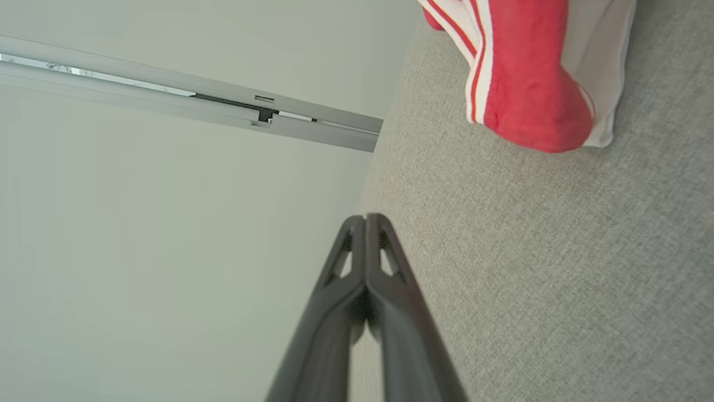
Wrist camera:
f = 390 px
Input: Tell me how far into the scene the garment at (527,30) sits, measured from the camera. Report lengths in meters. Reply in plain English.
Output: Along the camera's viewing axis, the garment at (527,30) is 0.137 m out.
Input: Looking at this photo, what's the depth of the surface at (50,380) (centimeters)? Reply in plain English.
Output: Looking through the camera, the surface at (50,380) is about 90.0 cm away.
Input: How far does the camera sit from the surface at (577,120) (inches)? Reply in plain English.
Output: From the lens, the surface at (577,120) is about 5.5 in away.
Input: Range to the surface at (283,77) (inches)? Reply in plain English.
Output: Relative to the camera, the surface at (283,77) sits at a depth of 24.7 in.
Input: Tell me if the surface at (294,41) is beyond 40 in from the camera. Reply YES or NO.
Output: NO
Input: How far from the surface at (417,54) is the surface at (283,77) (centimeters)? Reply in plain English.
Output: The direct distance between the surface at (283,77) and the surface at (417,54) works out to 34.1 cm.
